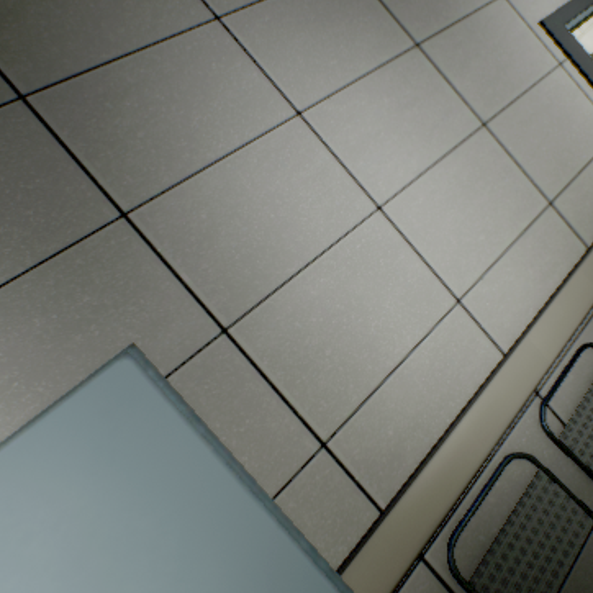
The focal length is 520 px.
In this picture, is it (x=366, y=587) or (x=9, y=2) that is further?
(x=9, y=2)

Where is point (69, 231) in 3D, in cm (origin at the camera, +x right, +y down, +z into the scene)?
(-68, -19, 164)

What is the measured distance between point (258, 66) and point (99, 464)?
157 cm

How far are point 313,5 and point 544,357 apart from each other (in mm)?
1790

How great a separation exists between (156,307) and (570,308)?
66.9 inches

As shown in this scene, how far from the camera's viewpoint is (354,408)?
1.76 m

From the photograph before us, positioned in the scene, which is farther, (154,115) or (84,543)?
(154,115)

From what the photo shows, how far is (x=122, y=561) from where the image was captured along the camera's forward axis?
4.05 ft

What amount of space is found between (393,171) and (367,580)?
59.6 inches

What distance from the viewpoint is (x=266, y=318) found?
5.78ft

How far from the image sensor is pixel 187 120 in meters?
1.91

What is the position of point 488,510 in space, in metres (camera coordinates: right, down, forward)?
(0.69, 0.76, 1.80)

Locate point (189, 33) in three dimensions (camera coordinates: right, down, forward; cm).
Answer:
(-40, -99, 204)

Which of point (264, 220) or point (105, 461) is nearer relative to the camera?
point (105, 461)

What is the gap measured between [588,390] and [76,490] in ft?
6.14

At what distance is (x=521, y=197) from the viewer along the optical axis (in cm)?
237

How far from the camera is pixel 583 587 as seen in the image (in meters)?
1.82

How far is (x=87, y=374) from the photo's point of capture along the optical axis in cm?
153

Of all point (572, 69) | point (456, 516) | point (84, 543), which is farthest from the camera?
point (572, 69)

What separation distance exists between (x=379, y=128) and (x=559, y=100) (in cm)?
120

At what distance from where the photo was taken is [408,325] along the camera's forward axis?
1937mm

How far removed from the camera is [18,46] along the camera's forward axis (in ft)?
5.87

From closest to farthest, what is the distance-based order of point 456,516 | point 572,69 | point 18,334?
point 18,334 < point 456,516 < point 572,69
